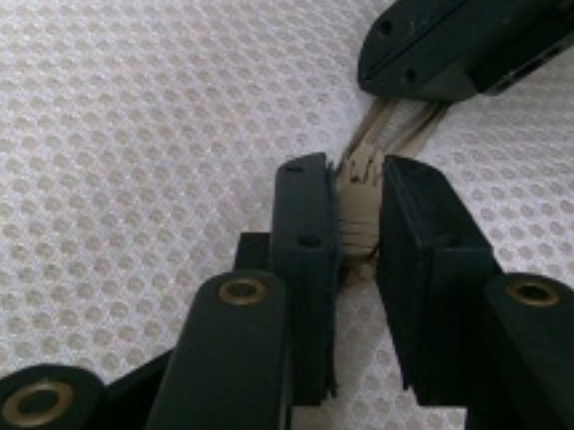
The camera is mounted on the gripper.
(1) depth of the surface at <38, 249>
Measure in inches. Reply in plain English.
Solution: Seen from the camera, the surface at <38, 249> lies at a depth of 4.2 inches.
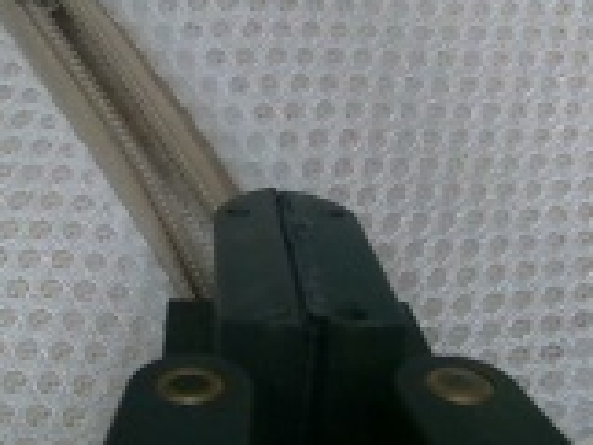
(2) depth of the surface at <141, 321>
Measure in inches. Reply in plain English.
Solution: Seen from the camera, the surface at <141, 321> lies at a depth of 3.8 inches.
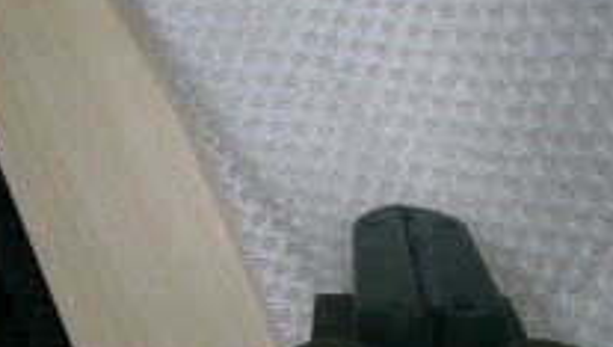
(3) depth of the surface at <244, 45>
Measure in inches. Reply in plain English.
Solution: Seen from the camera, the surface at <244, 45> lies at a depth of 5.0 inches.
